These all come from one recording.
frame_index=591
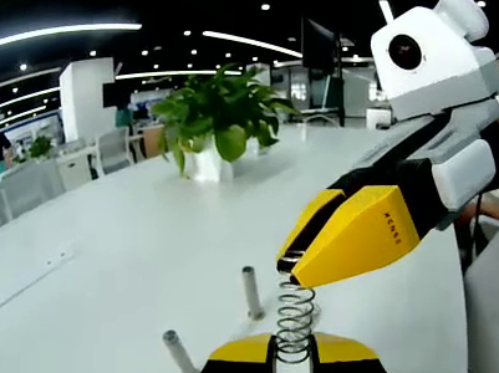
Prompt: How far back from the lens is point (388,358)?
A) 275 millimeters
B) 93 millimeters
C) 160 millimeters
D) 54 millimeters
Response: C

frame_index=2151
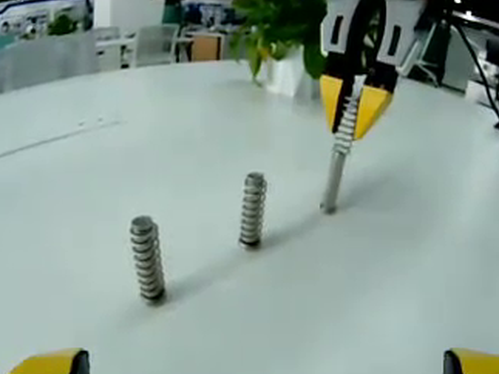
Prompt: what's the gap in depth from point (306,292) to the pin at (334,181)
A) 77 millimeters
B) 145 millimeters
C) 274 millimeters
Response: A

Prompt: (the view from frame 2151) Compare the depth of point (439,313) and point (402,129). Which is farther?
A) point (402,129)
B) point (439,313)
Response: A

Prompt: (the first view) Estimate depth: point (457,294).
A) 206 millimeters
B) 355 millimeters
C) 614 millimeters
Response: A

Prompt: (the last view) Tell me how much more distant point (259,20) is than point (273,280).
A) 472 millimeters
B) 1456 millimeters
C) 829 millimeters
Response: A

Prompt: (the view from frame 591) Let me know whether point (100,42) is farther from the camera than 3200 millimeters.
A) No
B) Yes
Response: B

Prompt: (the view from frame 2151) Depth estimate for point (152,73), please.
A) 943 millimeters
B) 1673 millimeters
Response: A

